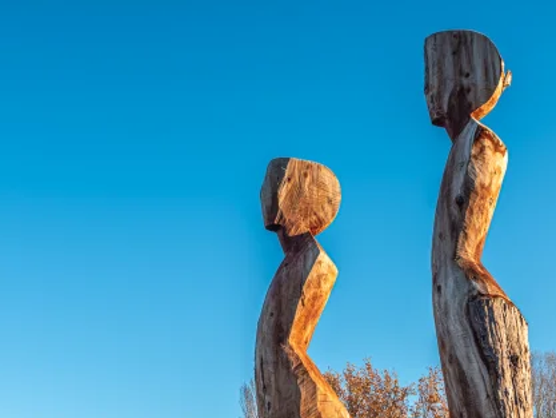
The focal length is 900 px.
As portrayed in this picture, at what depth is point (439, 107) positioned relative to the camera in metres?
6.51

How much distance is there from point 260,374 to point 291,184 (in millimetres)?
1539

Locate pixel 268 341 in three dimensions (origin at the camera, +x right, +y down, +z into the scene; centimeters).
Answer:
(-7, 101, 695)

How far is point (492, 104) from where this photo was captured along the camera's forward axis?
21.2 ft

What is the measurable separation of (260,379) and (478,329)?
79.9 inches

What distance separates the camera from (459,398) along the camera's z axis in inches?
219

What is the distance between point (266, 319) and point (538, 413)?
2444cm

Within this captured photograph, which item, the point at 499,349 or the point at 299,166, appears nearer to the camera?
the point at 499,349

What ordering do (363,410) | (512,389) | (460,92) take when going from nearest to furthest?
(512,389), (460,92), (363,410)

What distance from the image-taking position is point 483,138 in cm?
608

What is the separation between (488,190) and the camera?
19.8 ft

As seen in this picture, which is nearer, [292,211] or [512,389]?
[512,389]

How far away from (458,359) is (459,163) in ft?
4.35

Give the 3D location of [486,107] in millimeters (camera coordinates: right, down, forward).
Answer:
(1473, -718, 6440)

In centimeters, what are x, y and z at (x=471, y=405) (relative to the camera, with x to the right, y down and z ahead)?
(117, 118, 548)

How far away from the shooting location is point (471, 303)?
18.4ft

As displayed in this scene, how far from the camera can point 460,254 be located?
5.89 metres

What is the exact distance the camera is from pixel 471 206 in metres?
5.93

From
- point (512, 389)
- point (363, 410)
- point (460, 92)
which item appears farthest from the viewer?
point (363, 410)

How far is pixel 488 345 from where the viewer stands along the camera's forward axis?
5.47 meters

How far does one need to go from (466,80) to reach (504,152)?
0.64 metres

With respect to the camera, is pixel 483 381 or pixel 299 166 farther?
pixel 299 166

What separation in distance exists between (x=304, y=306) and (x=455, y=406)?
166 cm
